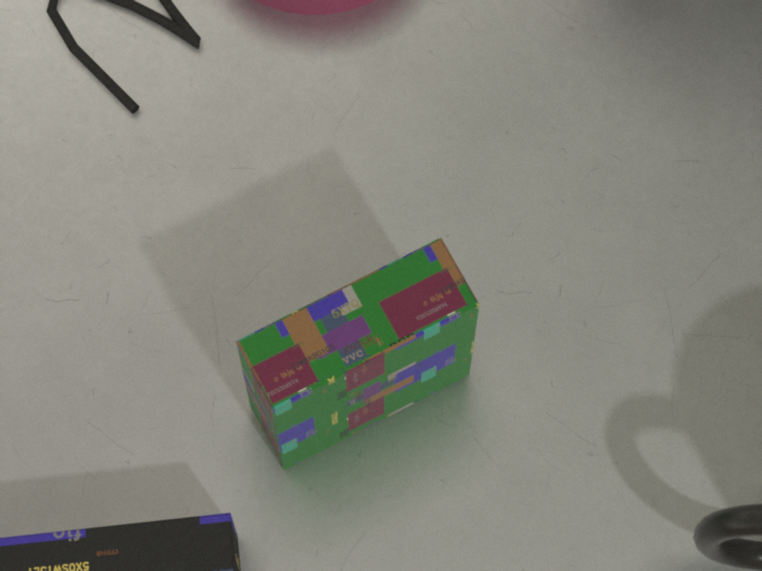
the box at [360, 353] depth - 0.716 meters
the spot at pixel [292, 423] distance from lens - 0.739 meters
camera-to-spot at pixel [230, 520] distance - 0.748 meters
